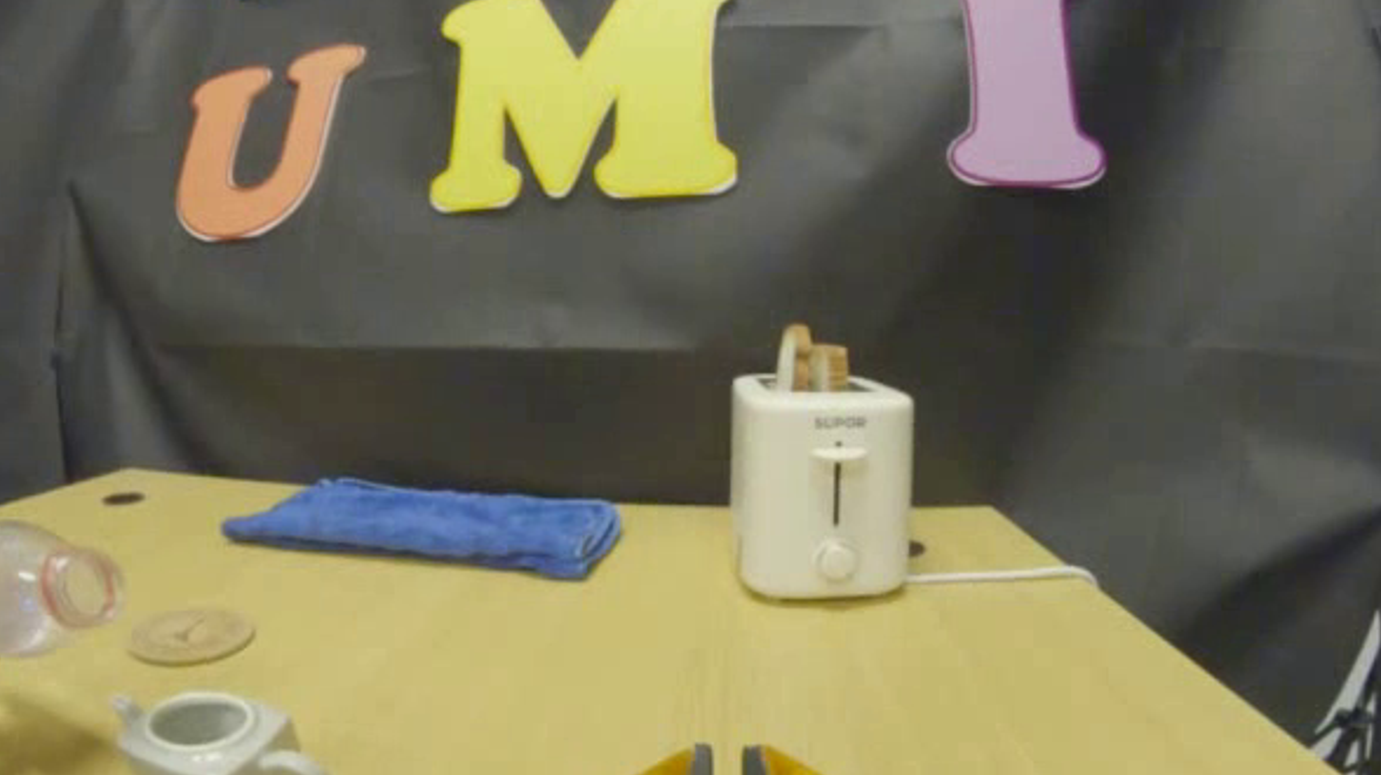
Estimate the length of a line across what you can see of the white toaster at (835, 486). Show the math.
Physical size ≈ 13.4 cm
Edges: (730, 484), (908, 489)
Size in the image = √((908 − 730)² + (489 − 484)²) = 178 px
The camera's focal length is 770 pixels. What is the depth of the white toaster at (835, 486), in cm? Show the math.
Distance from the camera = focal length × physical size ÷ size in the image = 770 × 13.4 ÷ 178 = 58.0 cm
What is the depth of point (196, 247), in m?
0.941
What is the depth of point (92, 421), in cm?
103.9
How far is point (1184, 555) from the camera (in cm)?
72.0
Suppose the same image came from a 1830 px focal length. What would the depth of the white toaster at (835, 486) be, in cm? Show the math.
Distance from the camera = focal length × physical size ÷ size in the image = 1830 × 13.4 ÷ 178 = 137.8 cm
